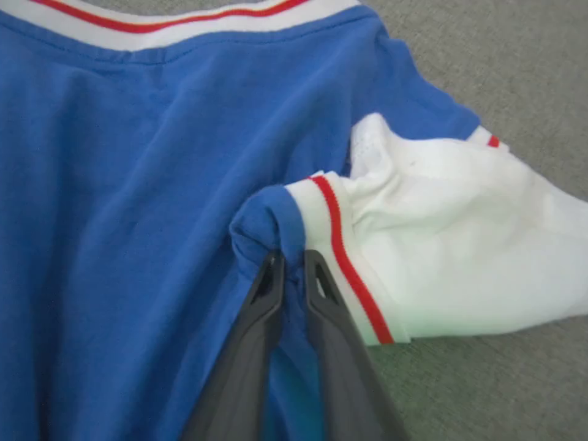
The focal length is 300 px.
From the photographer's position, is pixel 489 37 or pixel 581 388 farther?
pixel 489 37

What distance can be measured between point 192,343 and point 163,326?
0.44 inches

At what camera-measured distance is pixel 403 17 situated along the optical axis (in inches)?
5.53

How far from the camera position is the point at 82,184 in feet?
0.35

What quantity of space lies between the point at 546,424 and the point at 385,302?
81 millimetres

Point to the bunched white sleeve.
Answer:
(486, 245)

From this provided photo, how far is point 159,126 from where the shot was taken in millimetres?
115

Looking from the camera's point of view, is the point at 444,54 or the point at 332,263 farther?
the point at 444,54

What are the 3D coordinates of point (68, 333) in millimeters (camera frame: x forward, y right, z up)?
(99, -76, -38)

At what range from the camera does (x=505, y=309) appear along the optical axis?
109mm

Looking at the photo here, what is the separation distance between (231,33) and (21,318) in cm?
12.9

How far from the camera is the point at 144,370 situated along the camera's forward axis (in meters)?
0.10

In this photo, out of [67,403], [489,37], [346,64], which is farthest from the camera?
[489,37]

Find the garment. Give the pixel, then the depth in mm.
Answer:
(88, 215), 106 mm

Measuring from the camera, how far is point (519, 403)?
11.0 centimetres

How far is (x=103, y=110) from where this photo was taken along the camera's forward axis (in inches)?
4.51

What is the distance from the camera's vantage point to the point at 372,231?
0.355 feet

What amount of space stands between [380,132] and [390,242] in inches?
1.66

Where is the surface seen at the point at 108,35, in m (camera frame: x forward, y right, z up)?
(0.124, -0.079, 0.078)
